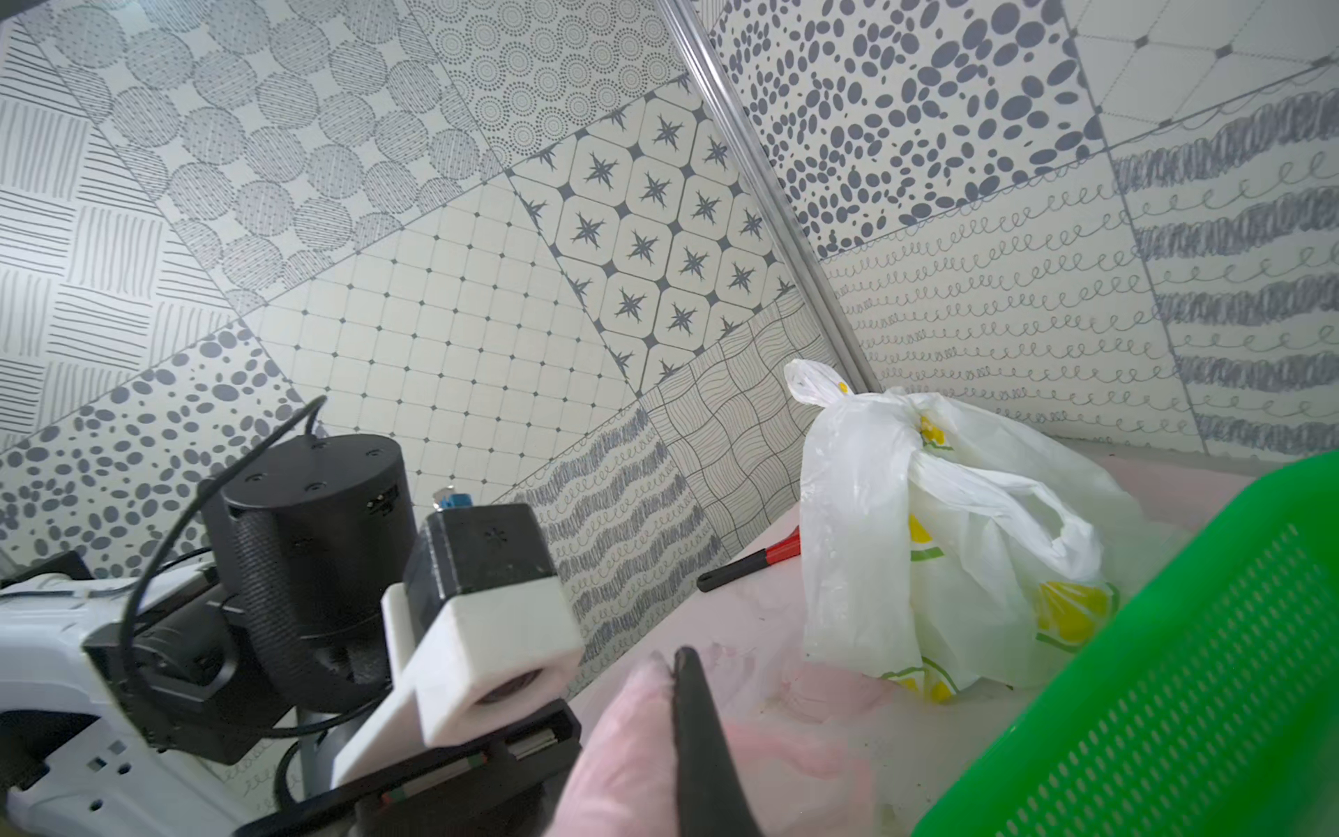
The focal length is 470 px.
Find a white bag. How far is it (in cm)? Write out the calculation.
Location: (978, 545)
Edges: (907, 685), (997, 415)
Span in pixels = sqrt((997 - 907)^2 + (685 - 415)^2) = 285 px
Real span ≈ 20.4 cm
Distance = focal length * real span / span in pixels = 470 * 20.4 / 285 = 33.6 cm
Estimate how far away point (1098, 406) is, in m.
0.480
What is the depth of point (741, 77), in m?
0.649
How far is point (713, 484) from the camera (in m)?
0.728
